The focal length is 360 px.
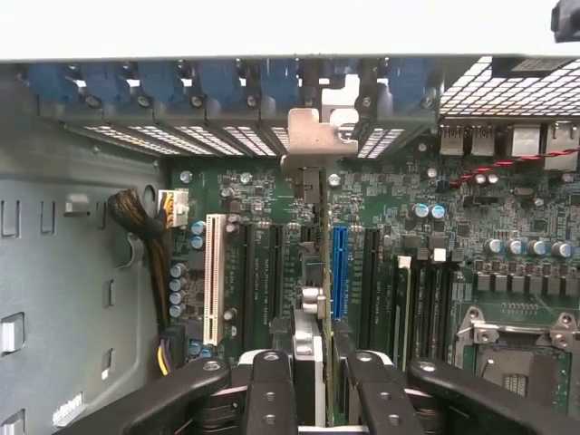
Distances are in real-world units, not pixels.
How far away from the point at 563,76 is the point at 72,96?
0.183 meters

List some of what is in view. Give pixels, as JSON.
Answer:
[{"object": "gpu", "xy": [310, 344]}]

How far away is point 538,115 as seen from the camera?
187mm

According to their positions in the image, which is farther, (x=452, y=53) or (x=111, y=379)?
(x=111, y=379)

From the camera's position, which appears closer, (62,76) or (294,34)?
(294,34)

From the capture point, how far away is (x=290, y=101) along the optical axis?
0.124 metres

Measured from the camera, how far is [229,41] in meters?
0.088

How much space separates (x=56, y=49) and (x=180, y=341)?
192 mm

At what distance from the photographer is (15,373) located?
135mm

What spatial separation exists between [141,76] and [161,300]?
0.539 ft

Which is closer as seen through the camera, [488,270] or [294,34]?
[294,34]

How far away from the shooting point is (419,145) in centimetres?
21.9

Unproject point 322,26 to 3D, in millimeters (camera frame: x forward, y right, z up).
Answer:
(86, 8, 47)

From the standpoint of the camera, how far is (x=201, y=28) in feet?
0.289

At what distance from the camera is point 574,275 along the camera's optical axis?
0.222 m

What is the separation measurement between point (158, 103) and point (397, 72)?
8.4 centimetres

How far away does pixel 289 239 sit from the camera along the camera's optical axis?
0.786 feet

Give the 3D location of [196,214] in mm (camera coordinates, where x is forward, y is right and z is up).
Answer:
(245, -64, 5)
